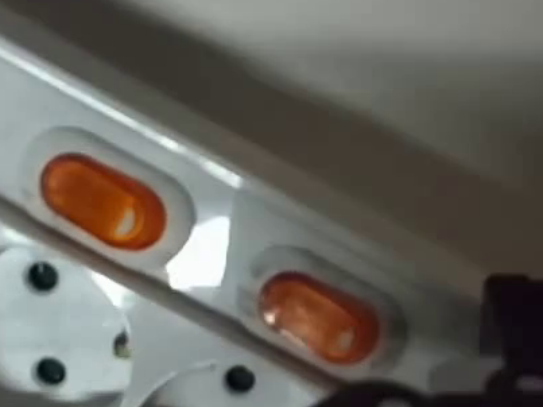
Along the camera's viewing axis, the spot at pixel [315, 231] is 0.169 m out.
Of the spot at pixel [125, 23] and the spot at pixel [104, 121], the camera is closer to the spot at pixel [104, 121].
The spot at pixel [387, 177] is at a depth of 0.202 m.
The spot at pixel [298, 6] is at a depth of 0.196 m.
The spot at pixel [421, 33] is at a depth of 0.196 m.
